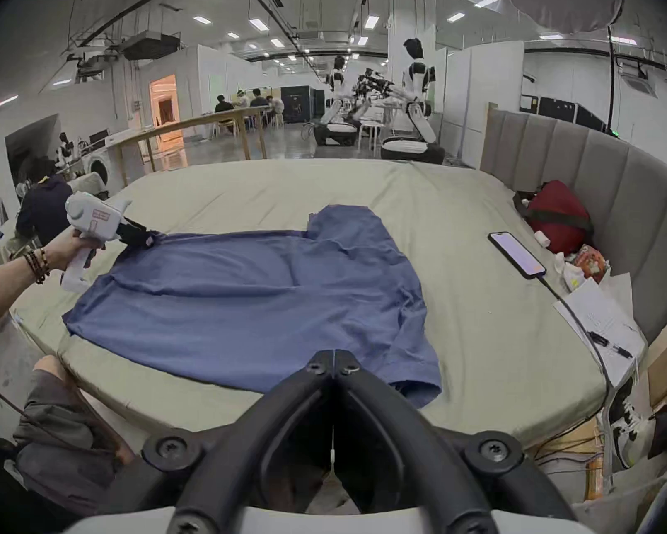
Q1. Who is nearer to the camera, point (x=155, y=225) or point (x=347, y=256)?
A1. Point (x=347, y=256)

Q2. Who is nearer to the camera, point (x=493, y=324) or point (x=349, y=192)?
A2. Point (x=493, y=324)

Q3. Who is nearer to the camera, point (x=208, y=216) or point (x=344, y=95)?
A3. Point (x=208, y=216)

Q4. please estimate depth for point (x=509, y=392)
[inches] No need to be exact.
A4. 8 inches

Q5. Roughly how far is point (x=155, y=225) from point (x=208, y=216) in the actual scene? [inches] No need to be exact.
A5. 7 inches

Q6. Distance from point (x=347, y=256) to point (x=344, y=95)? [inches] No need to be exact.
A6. 145 inches

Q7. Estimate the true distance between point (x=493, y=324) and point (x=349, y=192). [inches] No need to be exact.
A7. 21 inches

